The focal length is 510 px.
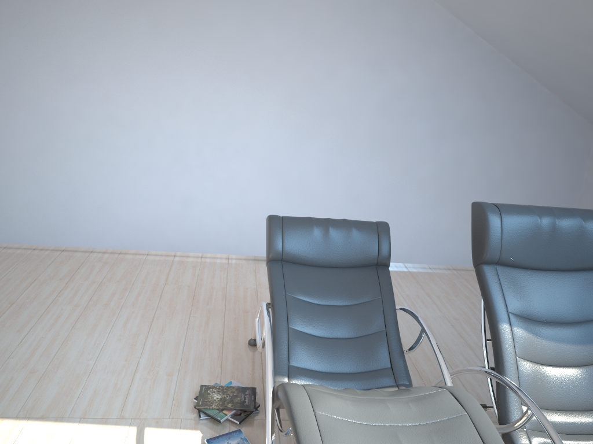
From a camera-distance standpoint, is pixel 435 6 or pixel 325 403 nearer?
pixel 325 403

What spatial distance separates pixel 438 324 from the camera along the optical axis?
3.96 m

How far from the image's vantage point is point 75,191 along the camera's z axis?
4.54 metres

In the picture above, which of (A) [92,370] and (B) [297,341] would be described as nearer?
(B) [297,341]

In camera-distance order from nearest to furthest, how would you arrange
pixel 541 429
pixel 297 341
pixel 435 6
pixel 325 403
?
pixel 325 403 → pixel 541 429 → pixel 297 341 → pixel 435 6

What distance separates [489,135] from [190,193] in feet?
9.23

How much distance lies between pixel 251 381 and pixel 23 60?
3203mm

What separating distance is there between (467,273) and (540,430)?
2975 mm

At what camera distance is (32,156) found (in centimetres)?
441

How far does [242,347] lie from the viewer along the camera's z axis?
338 centimetres

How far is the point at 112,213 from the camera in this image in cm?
463

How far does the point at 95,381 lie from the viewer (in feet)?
9.49

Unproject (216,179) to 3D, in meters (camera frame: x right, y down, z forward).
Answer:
(-0.72, -0.38, 4.64)

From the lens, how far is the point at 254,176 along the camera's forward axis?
4.67 meters

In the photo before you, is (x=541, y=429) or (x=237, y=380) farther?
(x=237, y=380)

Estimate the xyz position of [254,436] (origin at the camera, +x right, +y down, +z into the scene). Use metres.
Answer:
(-0.21, 1.08, 2.59)

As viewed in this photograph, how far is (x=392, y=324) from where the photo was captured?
2.71 m

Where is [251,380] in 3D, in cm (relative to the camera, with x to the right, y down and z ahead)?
(-27, 94, 305)

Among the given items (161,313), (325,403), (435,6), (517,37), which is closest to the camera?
(325,403)

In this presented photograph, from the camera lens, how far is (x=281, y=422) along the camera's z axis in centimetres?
220

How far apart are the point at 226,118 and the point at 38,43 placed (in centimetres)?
161

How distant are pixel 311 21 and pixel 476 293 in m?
2.79

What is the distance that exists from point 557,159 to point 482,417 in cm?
389
